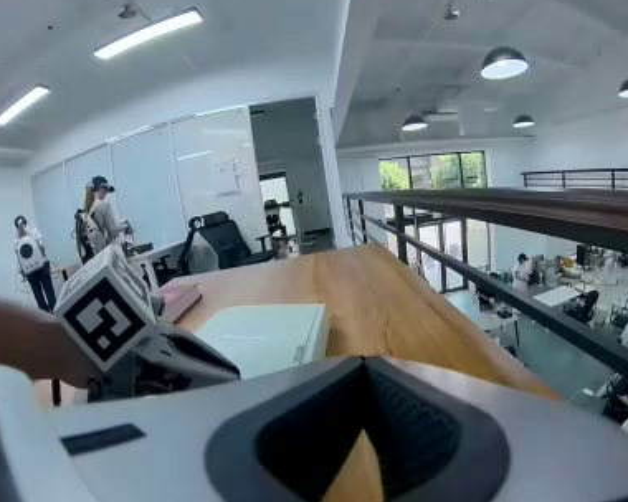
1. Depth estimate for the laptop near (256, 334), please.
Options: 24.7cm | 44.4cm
44.4cm
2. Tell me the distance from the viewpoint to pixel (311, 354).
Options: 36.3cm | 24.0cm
36.3cm
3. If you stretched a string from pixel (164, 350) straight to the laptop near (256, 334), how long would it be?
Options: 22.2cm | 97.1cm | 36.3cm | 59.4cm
22.2cm
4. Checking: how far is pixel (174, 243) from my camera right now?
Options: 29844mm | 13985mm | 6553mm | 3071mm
3071mm
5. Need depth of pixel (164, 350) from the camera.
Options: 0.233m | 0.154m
0.233m
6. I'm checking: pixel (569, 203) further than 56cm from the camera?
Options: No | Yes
No
